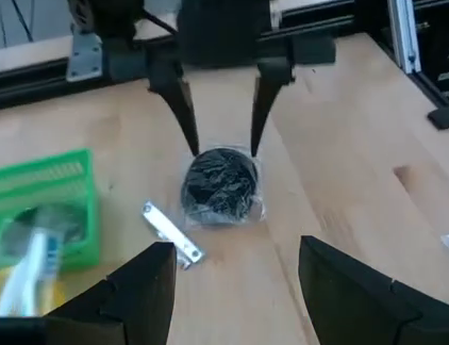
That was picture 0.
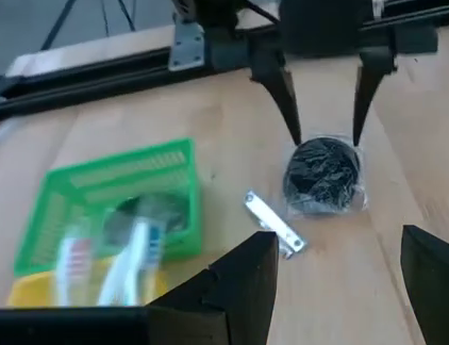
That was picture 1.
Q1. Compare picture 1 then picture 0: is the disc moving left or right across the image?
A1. Left

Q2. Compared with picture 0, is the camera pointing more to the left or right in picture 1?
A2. Left

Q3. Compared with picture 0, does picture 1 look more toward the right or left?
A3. Left

